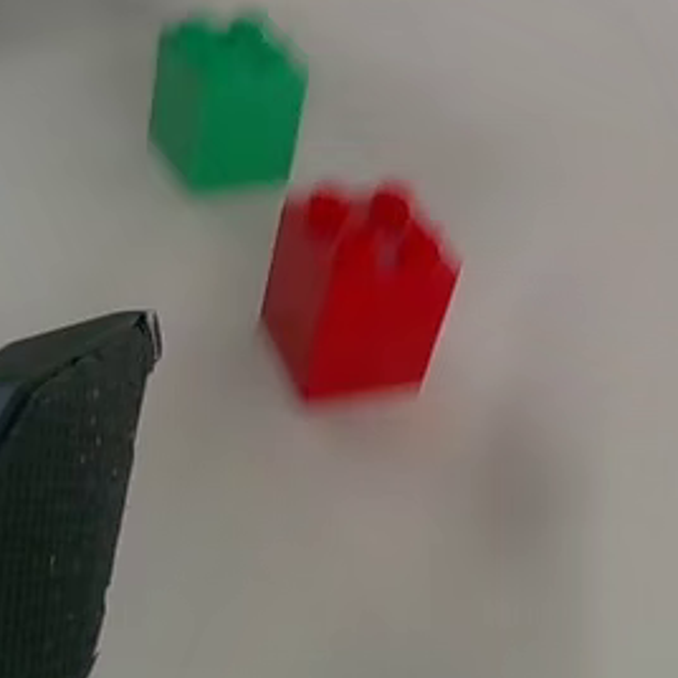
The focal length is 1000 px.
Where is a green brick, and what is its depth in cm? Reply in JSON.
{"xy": [231, 84], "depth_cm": 26.2}
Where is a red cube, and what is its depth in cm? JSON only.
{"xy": [360, 274], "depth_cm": 20.8}
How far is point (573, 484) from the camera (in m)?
0.224
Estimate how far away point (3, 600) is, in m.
0.067
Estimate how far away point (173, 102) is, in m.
0.276
